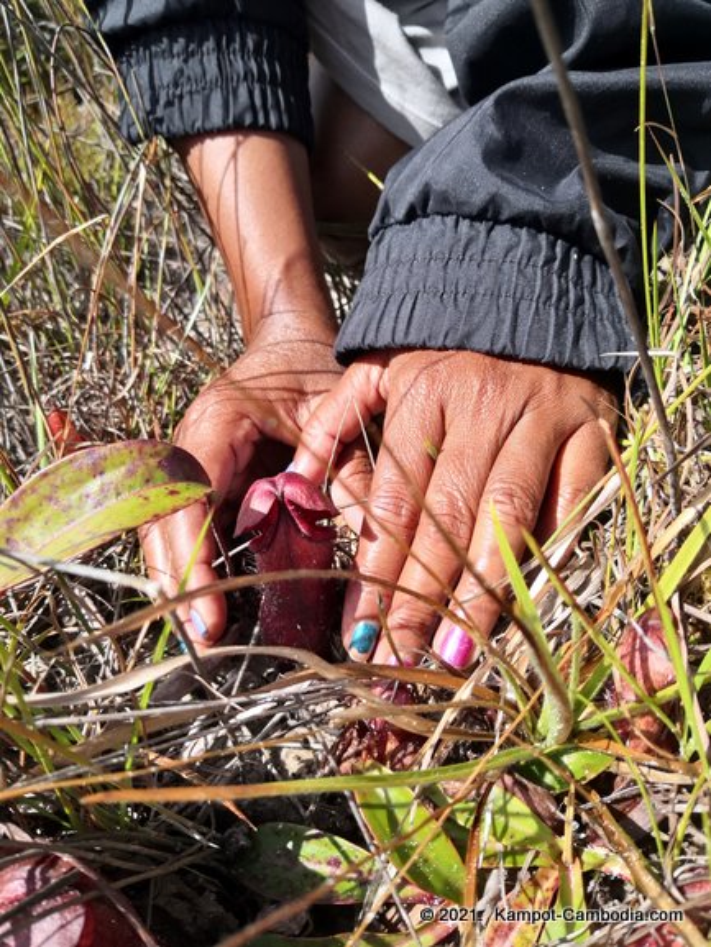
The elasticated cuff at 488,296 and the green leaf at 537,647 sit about 19 centimeters from each other.
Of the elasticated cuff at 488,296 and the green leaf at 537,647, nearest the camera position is the green leaf.
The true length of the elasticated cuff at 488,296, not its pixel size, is 10 centimeters.
